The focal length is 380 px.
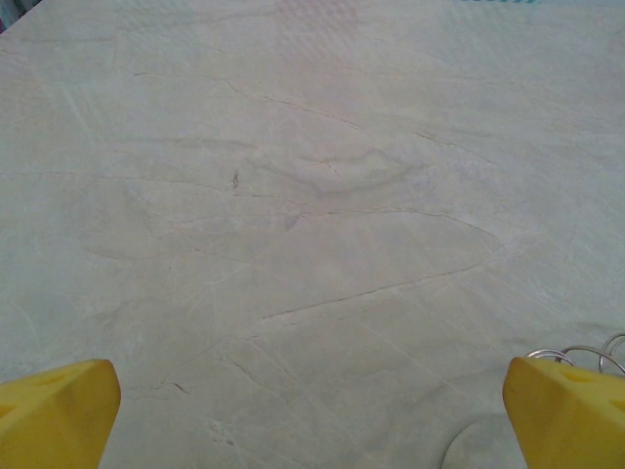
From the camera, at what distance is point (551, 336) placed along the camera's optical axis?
154mm

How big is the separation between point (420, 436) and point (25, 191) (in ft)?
0.727

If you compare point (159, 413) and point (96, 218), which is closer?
point (159, 413)

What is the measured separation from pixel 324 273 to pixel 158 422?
0.086 m

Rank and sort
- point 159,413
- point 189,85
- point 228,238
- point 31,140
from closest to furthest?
point 159,413 → point 228,238 → point 31,140 → point 189,85

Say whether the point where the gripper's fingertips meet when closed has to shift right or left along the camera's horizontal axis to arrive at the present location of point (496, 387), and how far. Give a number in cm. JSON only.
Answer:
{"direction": "right", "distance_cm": 7.0}

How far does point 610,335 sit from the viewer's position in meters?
0.155

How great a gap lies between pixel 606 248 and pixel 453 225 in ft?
0.237

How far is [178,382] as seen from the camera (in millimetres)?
142

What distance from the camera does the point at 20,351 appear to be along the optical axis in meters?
0.148

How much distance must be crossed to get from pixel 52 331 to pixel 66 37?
10.60 inches

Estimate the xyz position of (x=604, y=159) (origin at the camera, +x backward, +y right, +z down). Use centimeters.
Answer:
(-22.1, 17.3, -4.4)

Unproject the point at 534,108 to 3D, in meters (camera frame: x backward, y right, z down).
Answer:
(-0.252, 0.151, -0.084)

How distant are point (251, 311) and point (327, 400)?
0.047 m

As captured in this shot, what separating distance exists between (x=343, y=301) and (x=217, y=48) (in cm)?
23.7

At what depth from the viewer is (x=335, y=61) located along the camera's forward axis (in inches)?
11.31

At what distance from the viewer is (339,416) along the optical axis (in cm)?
13.5

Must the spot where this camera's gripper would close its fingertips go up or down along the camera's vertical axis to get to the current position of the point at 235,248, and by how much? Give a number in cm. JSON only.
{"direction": "up", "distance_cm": 2.9}

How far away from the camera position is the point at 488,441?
13.1cm

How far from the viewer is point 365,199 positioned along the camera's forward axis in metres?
0.200

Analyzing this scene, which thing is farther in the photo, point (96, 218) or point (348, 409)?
point (96, 218)

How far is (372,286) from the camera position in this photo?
168 mm

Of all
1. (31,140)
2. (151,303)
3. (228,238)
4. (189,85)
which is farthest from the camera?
(189,85)

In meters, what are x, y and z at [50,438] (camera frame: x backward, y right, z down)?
(-0.071, -0.048, 0.038)

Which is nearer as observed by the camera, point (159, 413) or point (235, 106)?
point (159, 413)

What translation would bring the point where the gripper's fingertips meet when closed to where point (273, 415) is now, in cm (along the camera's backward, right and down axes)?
(-4.2, -1.2, 2.8)

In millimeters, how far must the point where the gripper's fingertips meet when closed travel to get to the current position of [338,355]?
58
